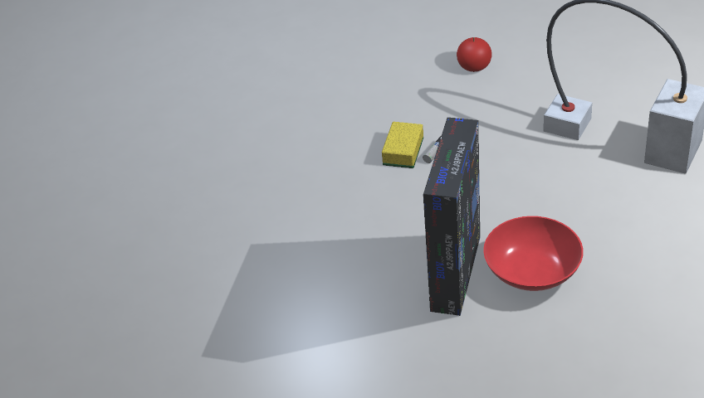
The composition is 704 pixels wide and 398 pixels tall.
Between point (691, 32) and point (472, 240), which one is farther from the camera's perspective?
point (691, 32)

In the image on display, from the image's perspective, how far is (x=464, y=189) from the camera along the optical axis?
1994mm

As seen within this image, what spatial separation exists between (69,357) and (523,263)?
835 mm

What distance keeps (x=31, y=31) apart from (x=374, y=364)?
136.4 cm

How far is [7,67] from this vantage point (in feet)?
9.172

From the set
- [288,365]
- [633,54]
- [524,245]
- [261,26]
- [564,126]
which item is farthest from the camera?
[261,26]

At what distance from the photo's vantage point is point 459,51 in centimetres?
260.2

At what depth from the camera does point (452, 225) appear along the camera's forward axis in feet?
6.447

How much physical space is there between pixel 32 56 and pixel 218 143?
59.7cm

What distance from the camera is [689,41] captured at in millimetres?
2647

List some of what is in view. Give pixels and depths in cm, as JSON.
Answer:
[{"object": "box", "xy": [452, 215], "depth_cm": 194.9}]

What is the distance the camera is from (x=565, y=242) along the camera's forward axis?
7.175ft

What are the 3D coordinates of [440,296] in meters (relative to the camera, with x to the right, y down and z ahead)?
(0.155, 0.171, 2.092)

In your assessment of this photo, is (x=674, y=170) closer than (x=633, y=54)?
Yes

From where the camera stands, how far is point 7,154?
100.66 inches

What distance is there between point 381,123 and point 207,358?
693 millimetres

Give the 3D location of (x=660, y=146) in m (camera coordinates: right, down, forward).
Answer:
(0.598, -0.102, 2.318)

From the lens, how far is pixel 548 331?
2072 millimetres
